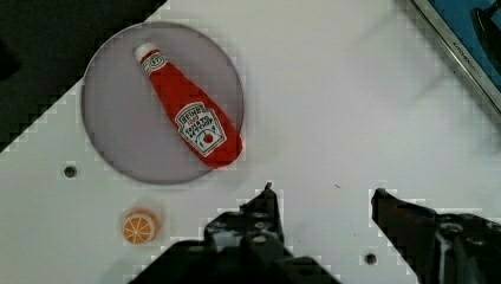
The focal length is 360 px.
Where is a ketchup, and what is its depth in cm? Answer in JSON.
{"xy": [188, 107], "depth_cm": 50.8}
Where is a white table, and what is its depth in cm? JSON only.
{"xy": [331, 89], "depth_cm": 56.7}
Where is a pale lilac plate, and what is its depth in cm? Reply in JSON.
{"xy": [117, 118], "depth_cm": 54.5}
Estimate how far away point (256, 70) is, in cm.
56.5
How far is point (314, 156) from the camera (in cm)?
56.9
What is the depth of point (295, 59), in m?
0.561
